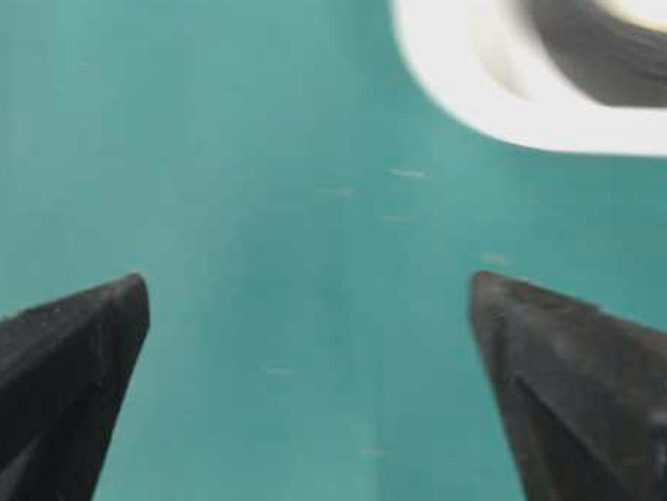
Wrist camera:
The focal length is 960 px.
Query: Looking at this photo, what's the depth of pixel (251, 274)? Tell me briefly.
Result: 0.256 meters from the camera.
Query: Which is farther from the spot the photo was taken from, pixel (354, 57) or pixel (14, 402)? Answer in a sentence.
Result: Pixel (354, 57) is farther.
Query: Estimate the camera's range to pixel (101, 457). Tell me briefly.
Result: About 0.132 meters from the camera.
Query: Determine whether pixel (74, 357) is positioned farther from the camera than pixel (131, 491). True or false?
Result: False
